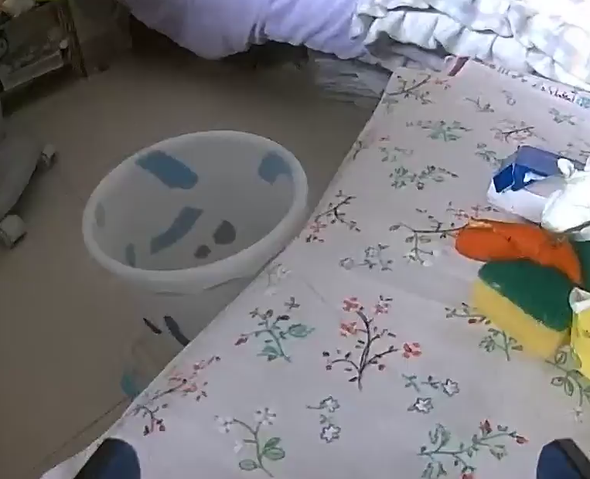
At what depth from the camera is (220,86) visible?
129.8 centimetres

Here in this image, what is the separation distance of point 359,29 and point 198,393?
61.2 centimetres

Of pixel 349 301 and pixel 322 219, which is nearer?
pixel 349 301

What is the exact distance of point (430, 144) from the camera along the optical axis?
1.278ft

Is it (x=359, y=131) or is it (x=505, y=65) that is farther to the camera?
(x=359, y=131)

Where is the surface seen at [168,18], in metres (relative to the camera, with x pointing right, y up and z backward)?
(-0.363, 0.632, -1.217)

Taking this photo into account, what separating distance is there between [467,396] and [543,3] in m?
0.510

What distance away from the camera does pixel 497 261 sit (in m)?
0.242

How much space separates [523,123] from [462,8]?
0.213 metres

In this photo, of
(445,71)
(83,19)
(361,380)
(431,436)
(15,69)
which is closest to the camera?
(431,436)

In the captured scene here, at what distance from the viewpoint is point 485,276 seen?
24.0 cm

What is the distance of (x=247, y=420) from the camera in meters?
0.214

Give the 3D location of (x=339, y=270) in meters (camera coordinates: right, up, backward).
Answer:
(0.027, -0.019, -0.286)

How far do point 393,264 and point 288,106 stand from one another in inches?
37.01

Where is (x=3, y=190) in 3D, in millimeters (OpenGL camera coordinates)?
(-613, 125, -867)

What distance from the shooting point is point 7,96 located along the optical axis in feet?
4.599

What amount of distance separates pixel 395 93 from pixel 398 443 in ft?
1.193

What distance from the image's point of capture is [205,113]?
1177 mm

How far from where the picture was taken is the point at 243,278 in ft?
1.067

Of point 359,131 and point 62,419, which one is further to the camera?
point 359,131

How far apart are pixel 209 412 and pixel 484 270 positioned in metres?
0.162

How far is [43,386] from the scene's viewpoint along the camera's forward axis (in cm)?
60.5

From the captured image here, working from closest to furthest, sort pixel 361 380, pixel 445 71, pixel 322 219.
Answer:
pixel 361 380 < pixel 322 219 < pixel 445 71
